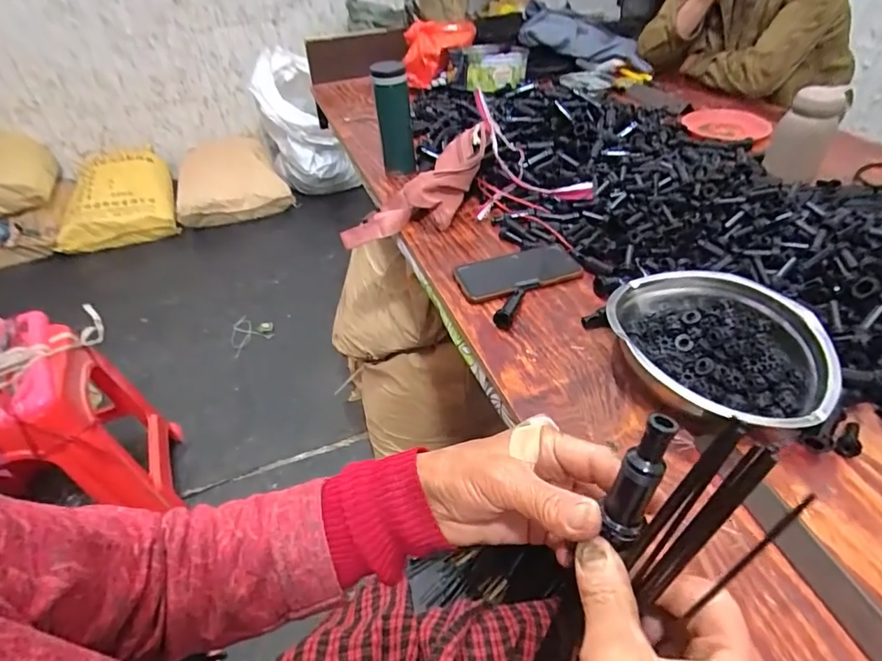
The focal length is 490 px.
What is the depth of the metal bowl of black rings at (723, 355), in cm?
50.6
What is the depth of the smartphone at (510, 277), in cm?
66.4
